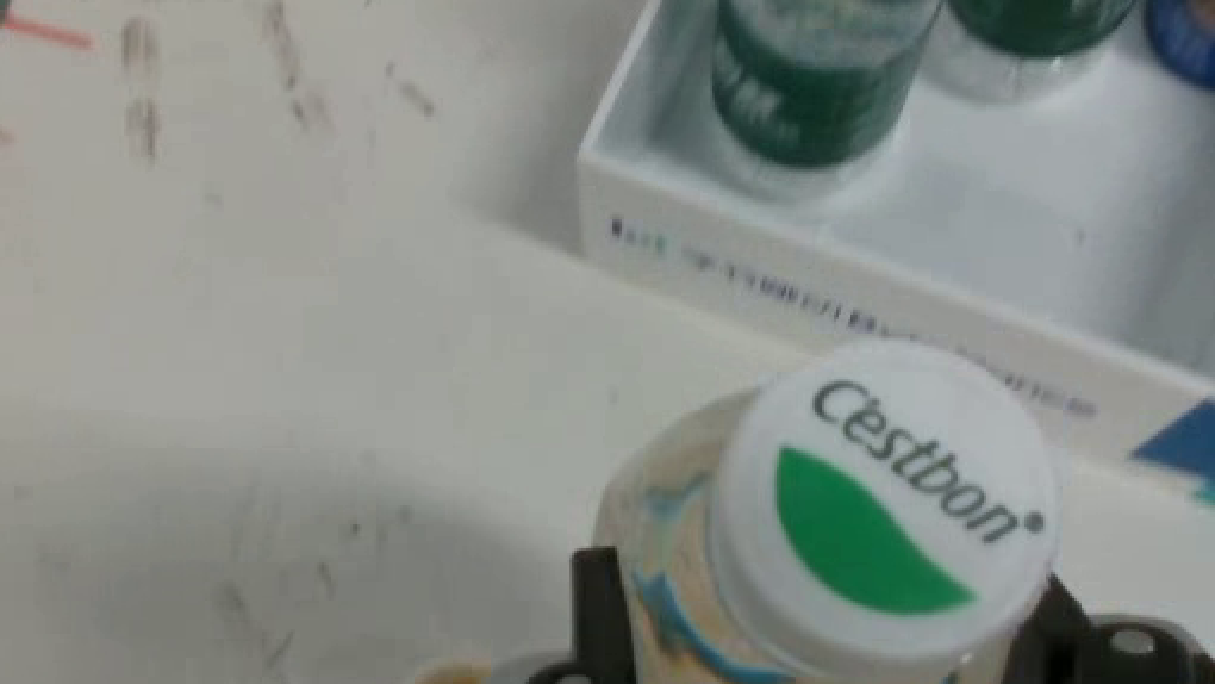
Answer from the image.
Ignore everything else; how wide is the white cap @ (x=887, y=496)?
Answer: The white cap @ (x=887, y=496) has a width of 35 mm.
